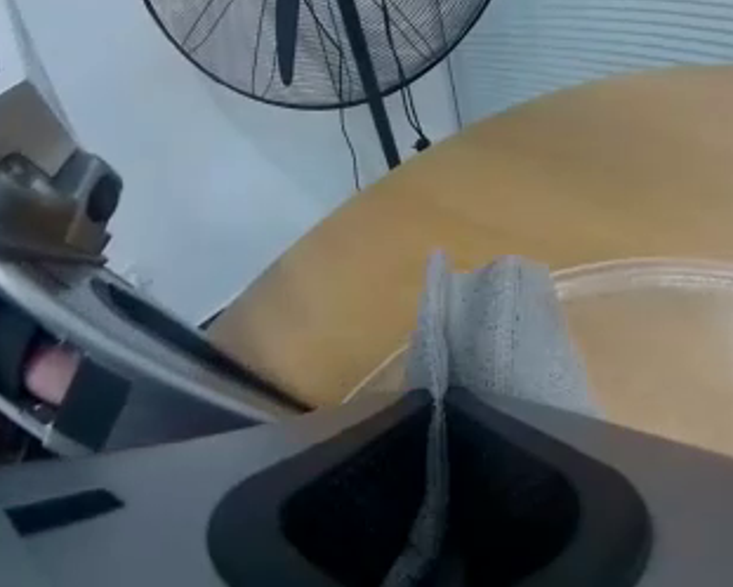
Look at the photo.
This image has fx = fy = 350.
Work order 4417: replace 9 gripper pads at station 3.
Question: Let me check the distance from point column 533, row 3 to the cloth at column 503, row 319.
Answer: about 78.6 cm

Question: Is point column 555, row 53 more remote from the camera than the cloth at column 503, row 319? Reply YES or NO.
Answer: YES

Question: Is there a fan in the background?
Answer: Yes, there's a fan near the top of the view.

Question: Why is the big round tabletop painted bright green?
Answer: It's not green, it's tan.

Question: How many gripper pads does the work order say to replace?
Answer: The work order says to replace 9 gripper pads.

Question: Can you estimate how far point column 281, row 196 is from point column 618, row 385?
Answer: about 98.4 cm

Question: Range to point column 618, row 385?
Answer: about 10.5 cm

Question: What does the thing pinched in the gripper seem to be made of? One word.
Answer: Fabric

